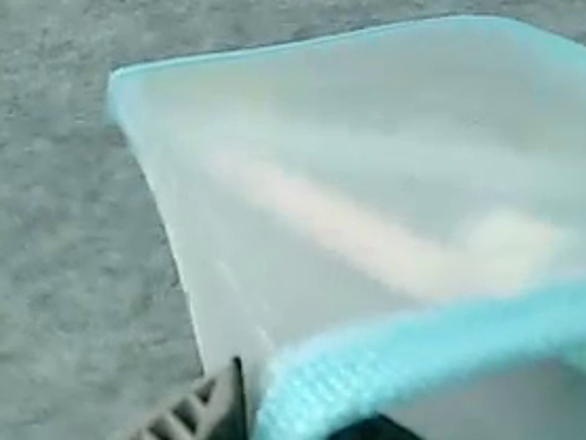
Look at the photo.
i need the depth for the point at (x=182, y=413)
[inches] It's roughly 4.5 in from the lens.
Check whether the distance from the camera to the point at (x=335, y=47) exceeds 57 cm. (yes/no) No.
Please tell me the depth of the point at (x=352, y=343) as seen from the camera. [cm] Maybe 10.7 cm.
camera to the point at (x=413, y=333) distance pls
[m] 0.107 m, roughly.
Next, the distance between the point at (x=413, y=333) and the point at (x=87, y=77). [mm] They're about 246 mm apart.
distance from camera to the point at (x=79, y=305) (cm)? The point at (x=79, y=305) sits about 26.0 cm away.
